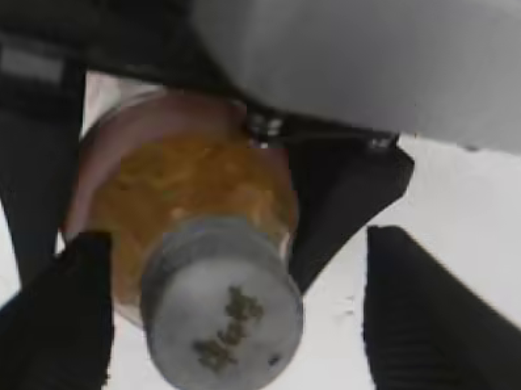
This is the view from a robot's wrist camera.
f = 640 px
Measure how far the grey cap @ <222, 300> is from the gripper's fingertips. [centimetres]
1.2 centimetres
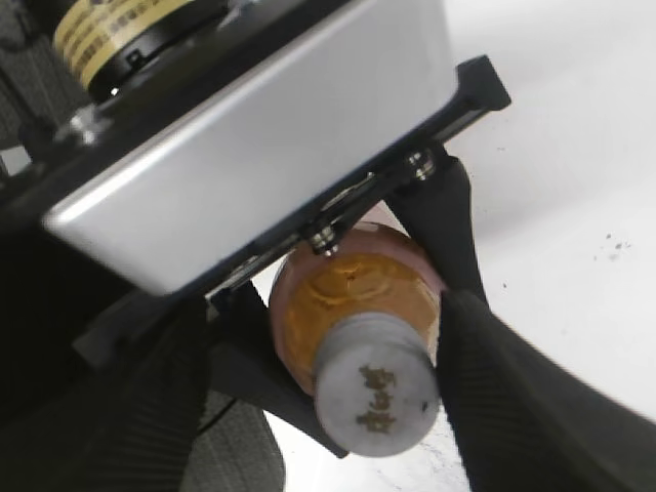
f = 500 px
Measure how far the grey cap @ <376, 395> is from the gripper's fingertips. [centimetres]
1.8 centimetres
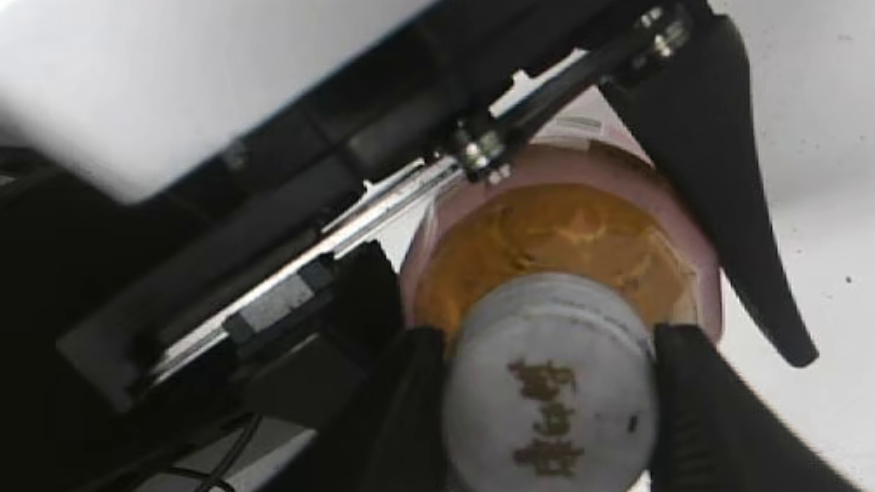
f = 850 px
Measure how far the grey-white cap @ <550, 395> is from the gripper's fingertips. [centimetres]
1.4 centimetres
